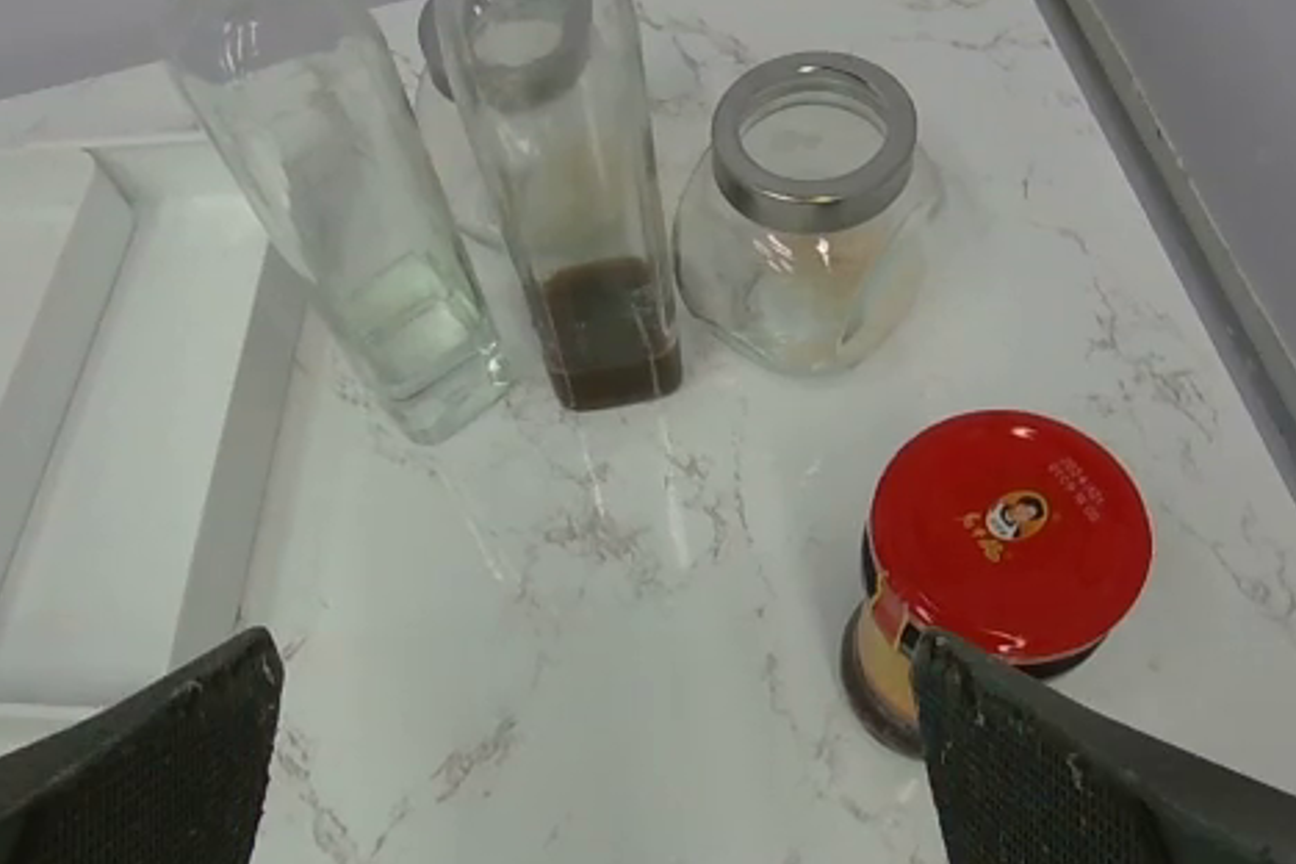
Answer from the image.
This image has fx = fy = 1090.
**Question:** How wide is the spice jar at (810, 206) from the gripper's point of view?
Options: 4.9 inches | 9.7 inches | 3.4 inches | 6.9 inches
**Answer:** 3.4 inches

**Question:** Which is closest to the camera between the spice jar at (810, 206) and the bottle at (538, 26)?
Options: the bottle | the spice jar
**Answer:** the bottle

